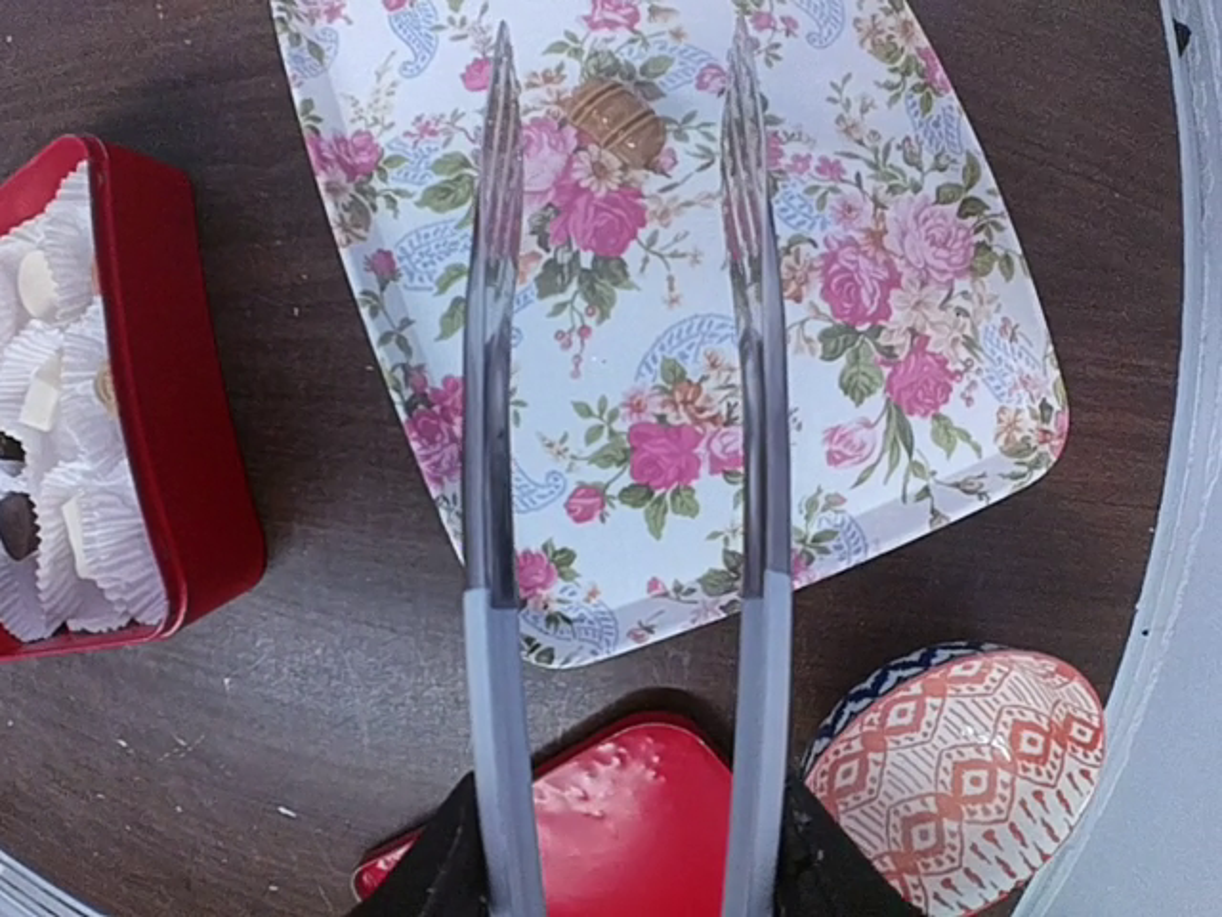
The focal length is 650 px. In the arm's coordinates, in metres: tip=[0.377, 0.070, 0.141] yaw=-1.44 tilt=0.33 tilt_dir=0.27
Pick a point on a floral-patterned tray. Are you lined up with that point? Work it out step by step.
Floral-patterned tray: at (927, 386)
Spot straight below the gripper: (645, 585)
Error right in the image ~ 0.096 m
Error up in the image ~ 0.066 m
Image right, in the arm's axes = (cos(yaw), sin(yaw)) = (cos(-1.44), sin(-1.44)) = (0.130, -0.991)
Image up, in the arm's axes = (-sin(yaw), cos(yaw)) = (0.991, 0.130)
Move = error right * image right + error up * image up = 0.096 * (0.130, -0.991) + 0.066 * (0.991, 0.130) = (0.078, -0.087) m
Goal = tip + move = (0.377, 0.070) + (0.078, -0.087) = (0.455, -0.017) m
Distance to move = sqrt(0.078**2 + (-0.087)**2) = 0.117 m
Lined up (within 0.02 m)? 0.117 >= 0.02, so no
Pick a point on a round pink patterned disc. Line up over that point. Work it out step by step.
Round pink patterned disc: at (961, 782)
Spot straight below the gripper: (645, 585)
Error right in the image ~ 0.125 m
Error up in the image ~ -0.087 m
Image right, in the arm's axes = (cos(yaw), sin(yaw)) = (cos(-1.44), sin(-1.44)) = (0.130, -0.991)
Image up, in the arm's axes = (-sin(yaw), cos(yaw)) = (0.991, 0.130)
Move = error right * image right + error up * image up = 0.125 * (0.130, -0.991) + (-0.087) * (0.991, 0.130) = (-0.070, -0.135) m
Goal = tip + move = (0.377, 0.070) + (-0.070, -0.135) = (0.307, -0.065) m
Distance to move = sqrt((-0.070)**2 + (-0.135)**2) = 0.152 m
Already lined up (within 0.02 m)? 0.152 >= 0.02, so no
